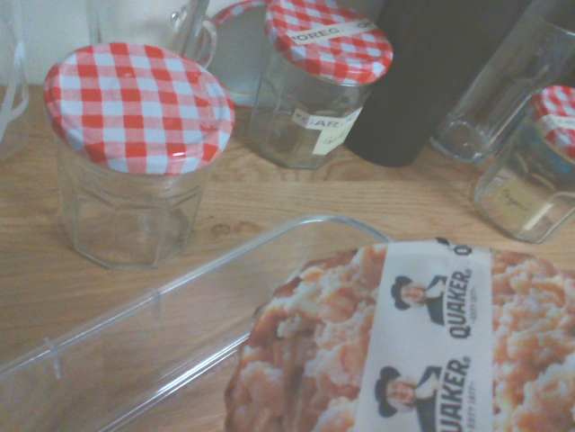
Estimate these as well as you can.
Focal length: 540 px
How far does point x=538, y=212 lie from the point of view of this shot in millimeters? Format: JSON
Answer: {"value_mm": 389}
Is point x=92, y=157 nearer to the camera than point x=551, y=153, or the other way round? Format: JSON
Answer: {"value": "point x=92, y=157"}
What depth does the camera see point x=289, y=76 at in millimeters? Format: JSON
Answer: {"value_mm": 336}
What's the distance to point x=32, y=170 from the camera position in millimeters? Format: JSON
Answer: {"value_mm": 324}
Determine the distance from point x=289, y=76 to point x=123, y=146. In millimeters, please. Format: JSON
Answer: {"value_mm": 139}
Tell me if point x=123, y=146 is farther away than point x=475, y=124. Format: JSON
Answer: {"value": false}
